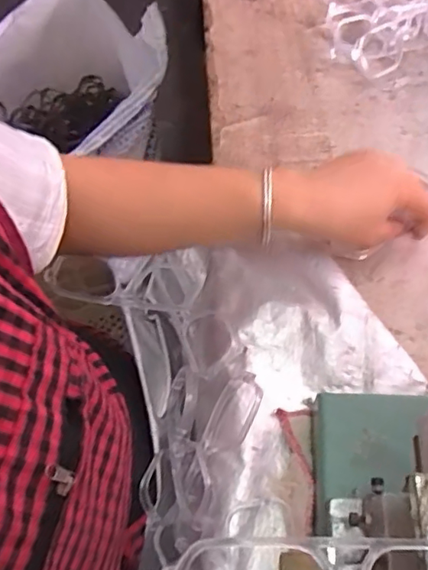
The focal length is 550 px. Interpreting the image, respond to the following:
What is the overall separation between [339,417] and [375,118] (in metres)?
0.380

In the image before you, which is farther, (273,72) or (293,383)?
(273,72)

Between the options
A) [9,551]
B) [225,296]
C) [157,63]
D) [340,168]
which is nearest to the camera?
[9,551]

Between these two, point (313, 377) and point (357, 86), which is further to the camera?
point (357, 86)

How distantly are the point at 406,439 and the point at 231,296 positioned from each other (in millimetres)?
201

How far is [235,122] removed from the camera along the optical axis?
61.7 cm

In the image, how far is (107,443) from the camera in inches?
14.47

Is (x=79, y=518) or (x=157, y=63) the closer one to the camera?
(x=79, y=518)

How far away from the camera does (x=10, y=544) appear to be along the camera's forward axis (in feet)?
0.880

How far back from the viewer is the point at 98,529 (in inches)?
13.87

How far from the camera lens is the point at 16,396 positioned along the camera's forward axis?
28.5cm

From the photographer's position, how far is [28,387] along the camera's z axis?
29.4 centimetres

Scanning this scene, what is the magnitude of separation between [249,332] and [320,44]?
405 millimetres

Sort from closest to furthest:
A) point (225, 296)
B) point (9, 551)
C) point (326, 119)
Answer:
point (9, 551) → point (225, 296) → point (326, 119)

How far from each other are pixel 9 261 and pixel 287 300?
9.83 inches

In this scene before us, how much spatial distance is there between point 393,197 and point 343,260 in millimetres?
100

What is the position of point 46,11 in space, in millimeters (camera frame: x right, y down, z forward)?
(-284, -470, 992)

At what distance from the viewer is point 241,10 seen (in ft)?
2.365

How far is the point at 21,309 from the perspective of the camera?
0.304 m

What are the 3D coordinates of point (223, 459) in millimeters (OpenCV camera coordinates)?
(8, 135, 421)

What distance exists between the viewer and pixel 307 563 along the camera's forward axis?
320 millimetres

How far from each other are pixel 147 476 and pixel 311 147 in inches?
14.80

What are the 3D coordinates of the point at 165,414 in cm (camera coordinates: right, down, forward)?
(-4.3, 11.8, 50.2)
